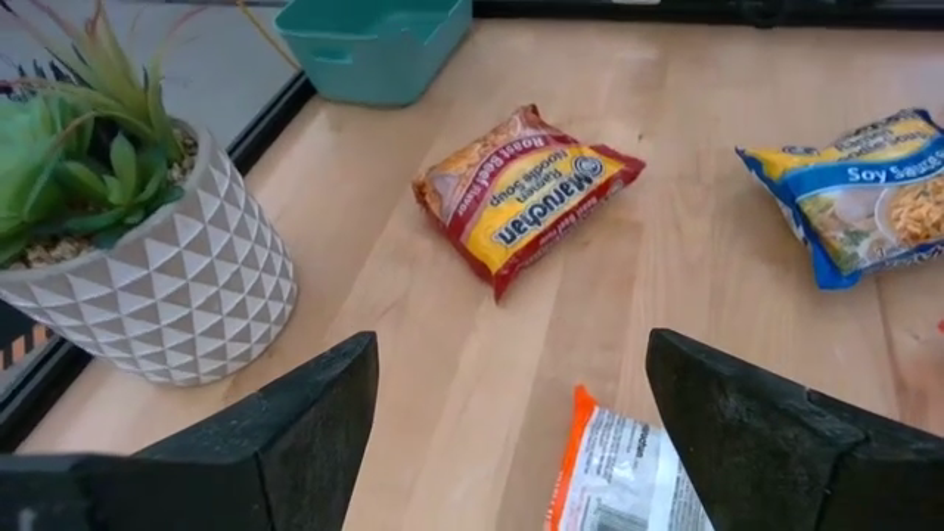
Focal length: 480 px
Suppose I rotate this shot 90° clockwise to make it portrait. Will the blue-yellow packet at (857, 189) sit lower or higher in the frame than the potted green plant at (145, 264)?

lower

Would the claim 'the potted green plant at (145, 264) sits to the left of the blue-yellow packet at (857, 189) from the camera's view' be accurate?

yes

